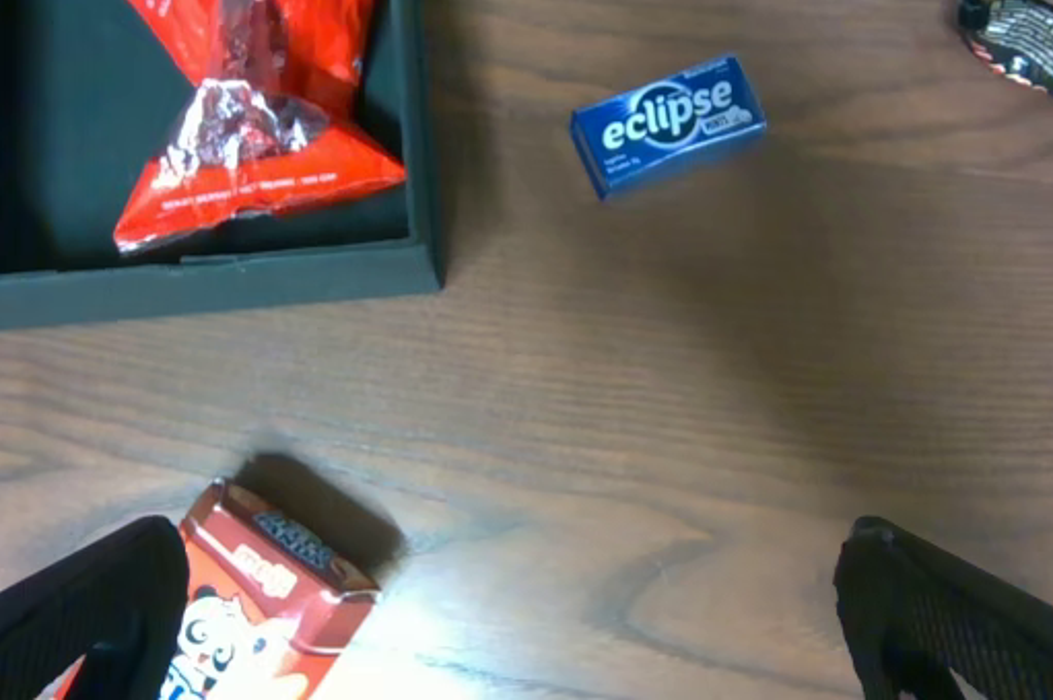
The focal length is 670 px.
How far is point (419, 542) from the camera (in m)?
0.278
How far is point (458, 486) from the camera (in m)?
0.281
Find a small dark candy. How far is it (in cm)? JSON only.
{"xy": [1025, 38], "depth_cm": 30.0}
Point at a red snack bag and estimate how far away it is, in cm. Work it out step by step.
Position in the image: (260, 157)
Edges: (213, 15), (261, 213)
Apparent size = √((261 - 213)² + (213 - 15)²) = 204 px
Real size ≈ 7.9 cm
Depth = focal length × real size / apparent size = 670 × 7.9 / 204 = 25.9 cm
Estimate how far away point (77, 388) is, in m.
0.282
